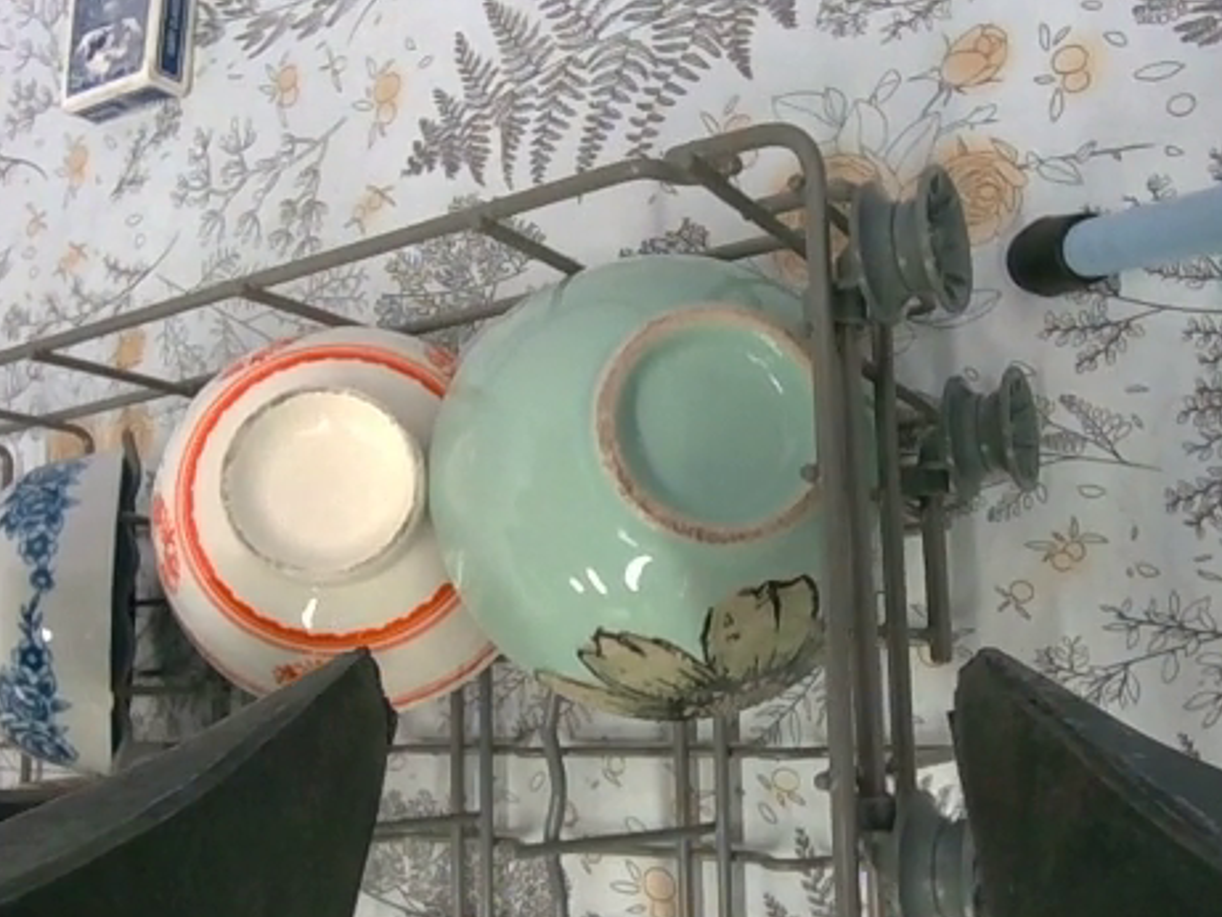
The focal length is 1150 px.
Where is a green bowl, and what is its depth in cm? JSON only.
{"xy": [626, 428], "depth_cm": 23.5}
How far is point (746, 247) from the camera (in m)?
0.337
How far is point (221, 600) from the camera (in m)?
0.290
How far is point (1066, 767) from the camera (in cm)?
10.5
